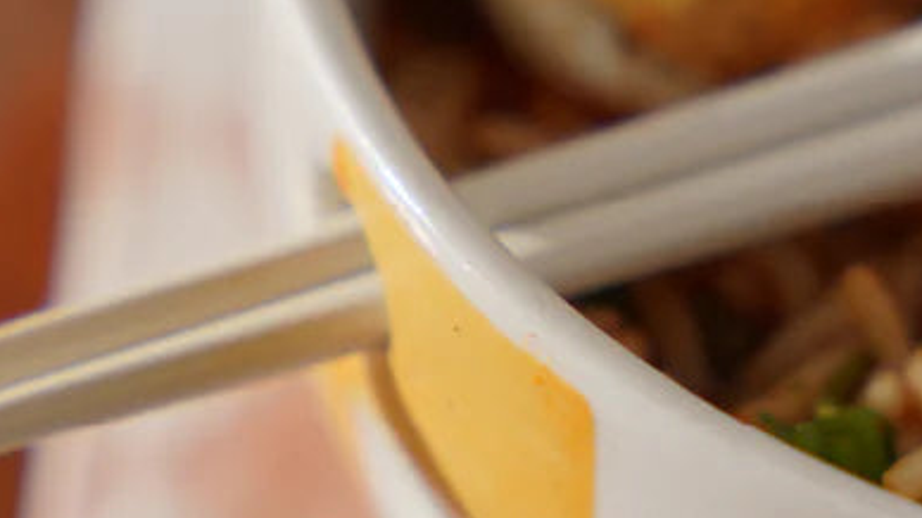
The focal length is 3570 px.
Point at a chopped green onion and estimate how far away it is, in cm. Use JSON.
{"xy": [842, 438], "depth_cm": 31.3}
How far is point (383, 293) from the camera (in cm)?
31.0
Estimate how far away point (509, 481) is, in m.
0.31
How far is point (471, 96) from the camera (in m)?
0.38
